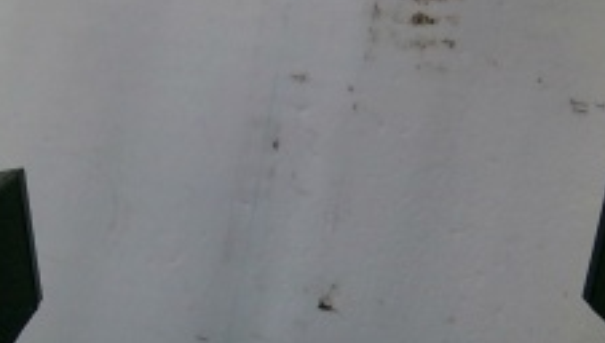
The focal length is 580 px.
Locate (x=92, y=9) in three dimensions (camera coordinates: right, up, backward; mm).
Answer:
(-95, 73, -257)

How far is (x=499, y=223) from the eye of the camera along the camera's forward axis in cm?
26.7

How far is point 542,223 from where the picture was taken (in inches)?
10.56

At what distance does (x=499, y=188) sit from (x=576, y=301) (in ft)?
0.203

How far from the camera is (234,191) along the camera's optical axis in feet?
0.853

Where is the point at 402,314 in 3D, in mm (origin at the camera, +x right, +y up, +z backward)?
(45, -64, -265)

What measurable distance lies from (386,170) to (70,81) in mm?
148

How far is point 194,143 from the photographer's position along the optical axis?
25.9 cm

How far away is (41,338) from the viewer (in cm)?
25.4

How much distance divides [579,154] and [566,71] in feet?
0.124

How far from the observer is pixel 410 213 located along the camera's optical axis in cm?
26.5

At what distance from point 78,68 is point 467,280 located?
199 mm

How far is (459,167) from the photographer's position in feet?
0.873

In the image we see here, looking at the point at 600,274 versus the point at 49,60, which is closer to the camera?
the point at 600,274

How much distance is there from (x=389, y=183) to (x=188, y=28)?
114 mm

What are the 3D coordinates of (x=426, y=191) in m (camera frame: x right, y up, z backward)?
(0.055, -0.009, -0.265)

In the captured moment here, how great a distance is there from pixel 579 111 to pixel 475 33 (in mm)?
58

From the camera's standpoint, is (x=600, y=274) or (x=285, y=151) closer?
(x=600, y=274)

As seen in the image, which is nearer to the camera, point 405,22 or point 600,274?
point 600,274

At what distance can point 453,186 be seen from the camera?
26.6cm

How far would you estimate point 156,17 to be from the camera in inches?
10.17
